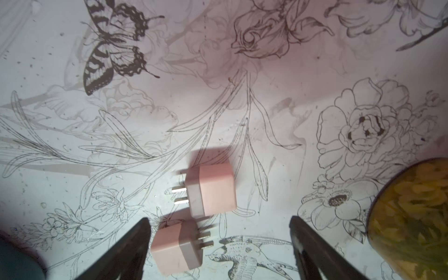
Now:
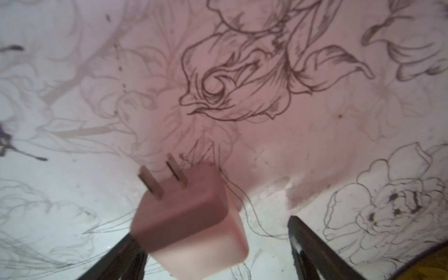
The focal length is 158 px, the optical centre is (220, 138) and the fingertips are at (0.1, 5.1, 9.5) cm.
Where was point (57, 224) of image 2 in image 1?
[153, 122]
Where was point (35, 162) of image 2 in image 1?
[153, 79]
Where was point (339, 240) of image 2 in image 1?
[329, 155]
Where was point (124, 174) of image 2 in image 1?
[197, 89]
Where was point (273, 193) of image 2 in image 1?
[281, 109]
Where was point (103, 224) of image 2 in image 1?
[179, 125]
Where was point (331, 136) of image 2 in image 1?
[314, 71]
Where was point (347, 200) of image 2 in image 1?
[330, 119]
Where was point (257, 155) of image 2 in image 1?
[271, 81]
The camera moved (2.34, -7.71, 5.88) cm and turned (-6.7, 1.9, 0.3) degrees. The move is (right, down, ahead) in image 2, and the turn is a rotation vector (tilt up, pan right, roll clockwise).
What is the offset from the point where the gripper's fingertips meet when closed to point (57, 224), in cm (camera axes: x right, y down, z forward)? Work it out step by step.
In image 1: (153, 122)
Lens distortion: small
Without the rotation = (153, 122) rotated by (6.7, -1.9, -0.3) degrees = (145, 103)
Shift in y = 103 - 224 = -121 px
Pixels from centre = 103 - 138 = -35 px
Depth = (focal length × move down - pixels from centre × move ahead) / shift = (158 × (-7.71) - (-35) × 5.88) / (-121) = (-1218.18 - (-205.8)) / (-121) = -1012.38 / (-121) = 8.4 cm
Right of the camera ≈ -8.8 cm
Down from the camera ≈ 4.3 cm
From the fingertips = (right, down, depth) - fingertips = (-8.8, 4.3, 8.4) - (0.1, 5.1, 9.5) = (-8.9, -0.8, -1.1) cm
Would the fingertips close on that exact spot? no
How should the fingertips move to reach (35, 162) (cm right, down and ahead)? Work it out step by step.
In image 1: (153, 79)
Lens distortion: small
Without the rotation = (153, 79) rotated by (6.7, -1.9, -0.3) degrees = (143, 56)
Shift in x = 143 - 35 = 108 px
Pixels from centre = 143 - 220 = -77 px
Depth = (focal length × move right - pixels from centre × move ahead) / shift = (158 × 2.34 - (-77) × 5.88) / 108 = (369.72 - (-452.76)) / 108 = 822.48 / 108 = 7.6 cm
Right of the camera = (x - centre x) × depth / focal length = (35 - 220) × 7.6 / 158 = -8.9 cm
Down from the camera = (y - centre y) × depth / focal length = (162 - 138) × 7.6 / 158 = 1.2 cm
From the fingertips = (right, down, depth) - fingertips = (-8.9, 1.2, 7.6) - (0.1, 5.1, 9.5) = (-9.0, -3.9, -1.9) cm
Would the fingertips close on that exact spot? no
